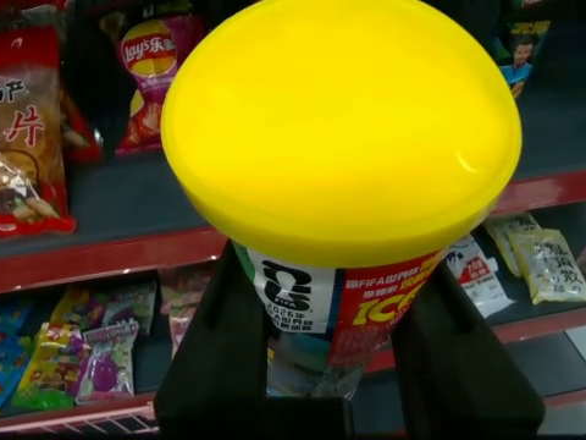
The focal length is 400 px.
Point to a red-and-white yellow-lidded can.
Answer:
(344,122)

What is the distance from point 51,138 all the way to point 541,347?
4.387 feet

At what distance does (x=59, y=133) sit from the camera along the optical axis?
50.4cm

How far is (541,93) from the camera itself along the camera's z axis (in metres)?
0.627

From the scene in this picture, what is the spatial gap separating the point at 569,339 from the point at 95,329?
130.9 centimetres

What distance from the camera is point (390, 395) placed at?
1.057 m

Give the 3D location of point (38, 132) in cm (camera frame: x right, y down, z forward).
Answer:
(-30.1, -10.3, 46.7)

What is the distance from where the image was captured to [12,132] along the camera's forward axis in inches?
17.86

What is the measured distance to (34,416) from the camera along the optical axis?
2.303 feet

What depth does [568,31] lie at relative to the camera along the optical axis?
701 millimetres

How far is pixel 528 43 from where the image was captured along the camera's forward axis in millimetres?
551

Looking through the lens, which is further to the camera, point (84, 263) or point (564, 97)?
point (564, 97)

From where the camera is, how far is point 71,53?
1.908 ft

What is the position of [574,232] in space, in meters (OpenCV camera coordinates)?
(0.678, 0.031, 0.943)

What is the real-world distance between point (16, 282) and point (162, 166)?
0.219 meters

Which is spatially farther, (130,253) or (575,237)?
(575,237)

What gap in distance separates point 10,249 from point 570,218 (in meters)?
1.141

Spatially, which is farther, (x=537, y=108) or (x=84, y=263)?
(x=537, y=108)
